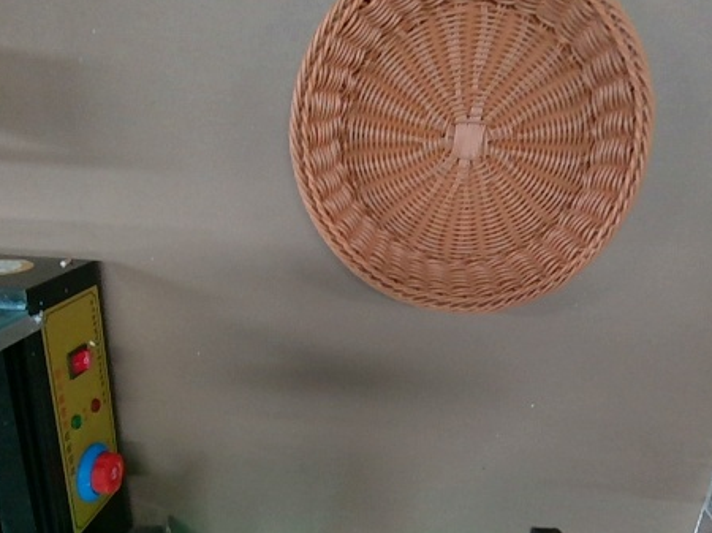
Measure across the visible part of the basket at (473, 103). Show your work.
Physical size: about 29.0 cm
Opposite edges: (290, 132), (649, 132)
Size in pixels = 649 - 290 = 359 px
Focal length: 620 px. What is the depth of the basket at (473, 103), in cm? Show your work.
Distance = focal length * physical size / size in pixels = 620 * 29.0 / 359 = 50.1 cm
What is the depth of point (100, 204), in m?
0.59
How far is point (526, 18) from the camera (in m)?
0.50
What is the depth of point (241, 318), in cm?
61.9
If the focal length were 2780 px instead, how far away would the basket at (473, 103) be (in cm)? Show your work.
Distance = focal length * physical size / size in pixels = 2780 * 29.0 / 359 = 224.6 cm
